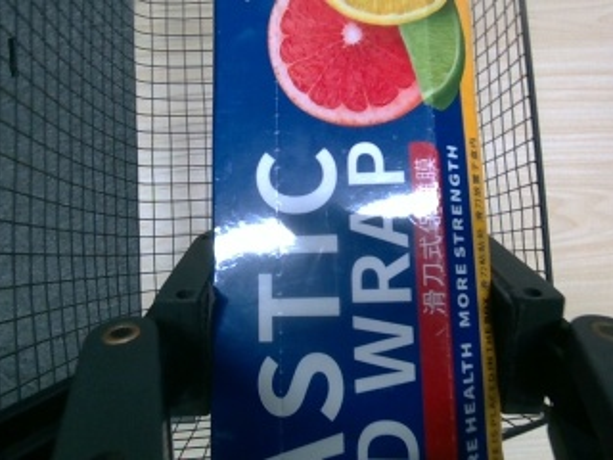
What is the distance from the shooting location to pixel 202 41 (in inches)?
13.92

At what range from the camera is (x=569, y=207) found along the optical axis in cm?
36.0

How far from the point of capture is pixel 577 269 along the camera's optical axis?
1.172ft

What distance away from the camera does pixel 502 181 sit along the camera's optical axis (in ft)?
1.175

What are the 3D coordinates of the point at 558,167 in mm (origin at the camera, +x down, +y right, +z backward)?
(-54, 219, -362)

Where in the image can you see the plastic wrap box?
[351,230]

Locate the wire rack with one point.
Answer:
[39,192]

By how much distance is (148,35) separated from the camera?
13.85 inches

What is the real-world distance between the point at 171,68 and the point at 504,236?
0.317m

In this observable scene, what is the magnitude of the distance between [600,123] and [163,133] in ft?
1.247

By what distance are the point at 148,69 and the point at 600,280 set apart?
0.427m

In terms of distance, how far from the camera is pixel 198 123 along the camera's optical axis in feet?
1.145

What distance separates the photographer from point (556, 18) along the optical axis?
0.373 m

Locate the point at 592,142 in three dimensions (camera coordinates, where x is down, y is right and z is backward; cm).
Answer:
(-7.7, 25.2, -36.6)

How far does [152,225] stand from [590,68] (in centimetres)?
40.7

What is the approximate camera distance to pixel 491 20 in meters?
0.368
